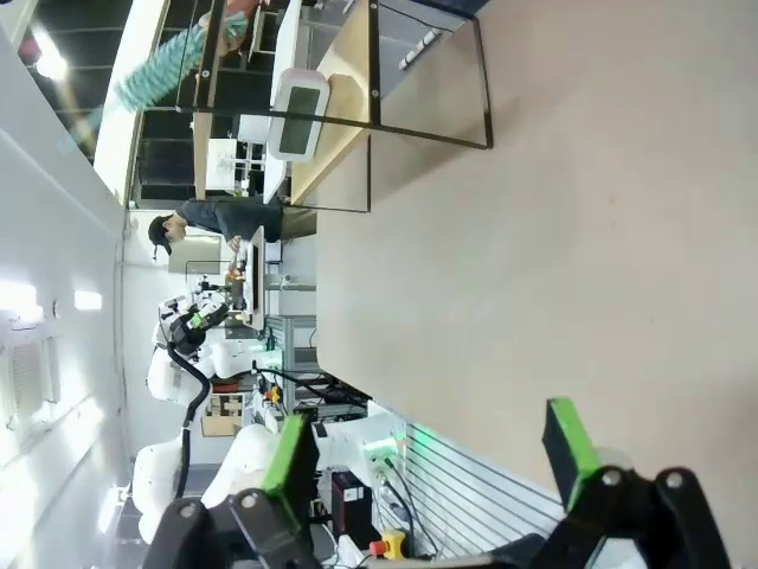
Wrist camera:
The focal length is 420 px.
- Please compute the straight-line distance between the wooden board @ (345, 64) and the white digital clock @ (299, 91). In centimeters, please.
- roughly 8.4 cm
